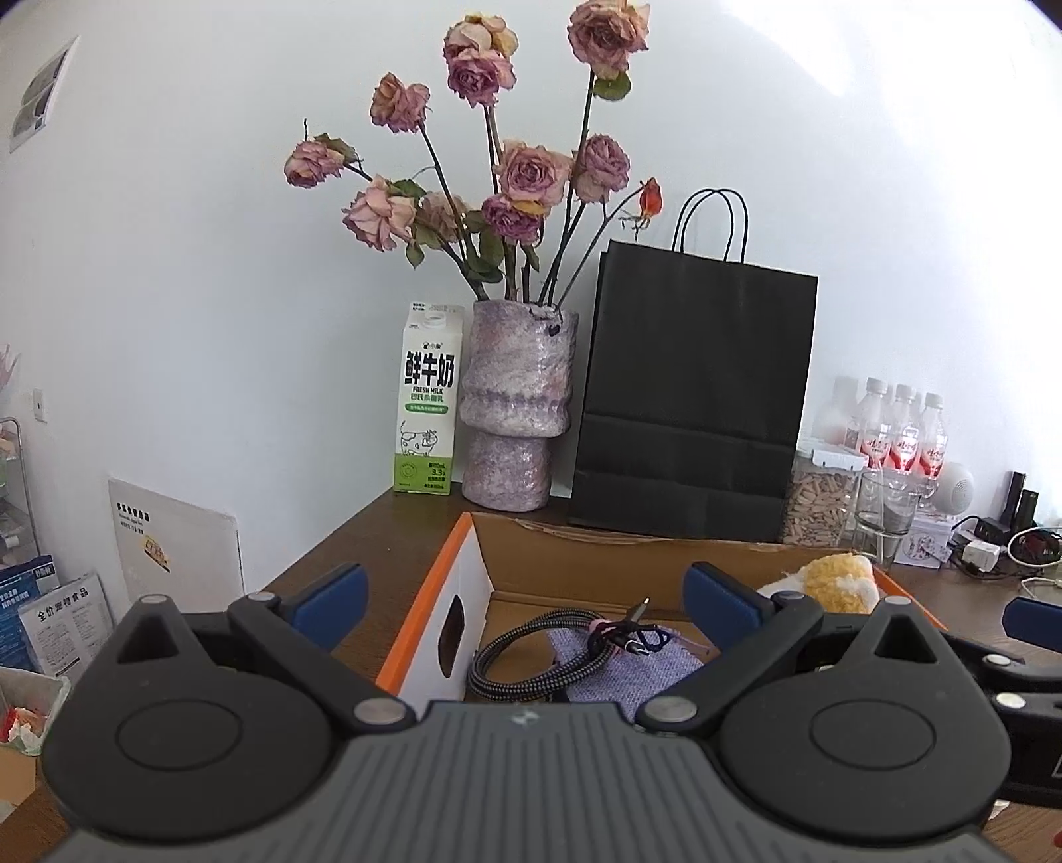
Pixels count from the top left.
real length of the milk carton located at <427, 405>?
9.3in
Measured side to side, is the milk carton located at <427, 405> larger than 4in? Reply YES or NO.
NO
From this vantage point, how far off is the milk carton located at <427, 405>?
23.1in
Is the purple knit pouch located at <624, 671> farther from the camera than the black paper bag located at <694, 398>, or is it the other way around?
The black paper bag
